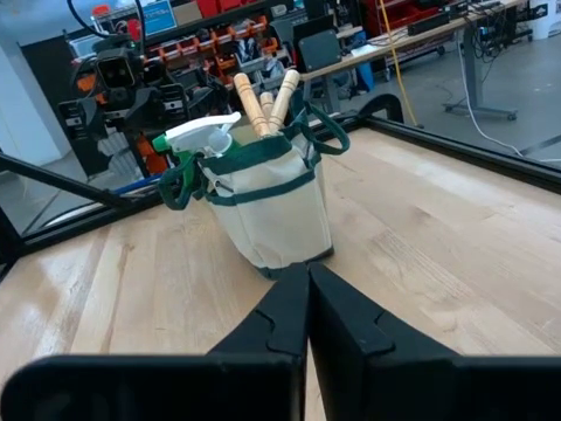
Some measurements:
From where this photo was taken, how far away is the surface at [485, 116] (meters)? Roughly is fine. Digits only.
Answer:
2.99
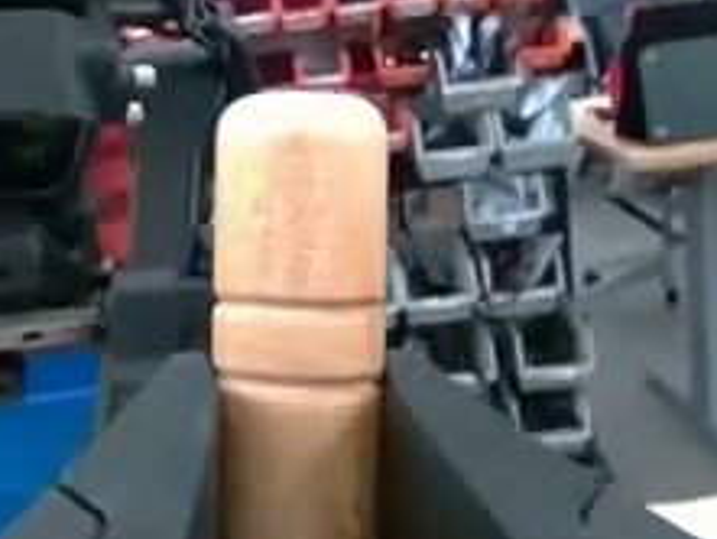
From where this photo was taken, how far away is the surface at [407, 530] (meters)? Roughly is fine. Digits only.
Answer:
0.09
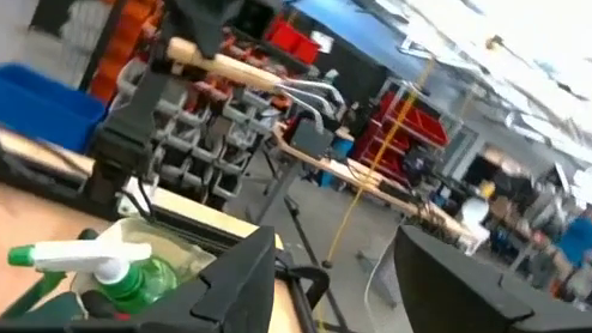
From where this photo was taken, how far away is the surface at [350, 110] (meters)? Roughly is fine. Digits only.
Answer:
5.36
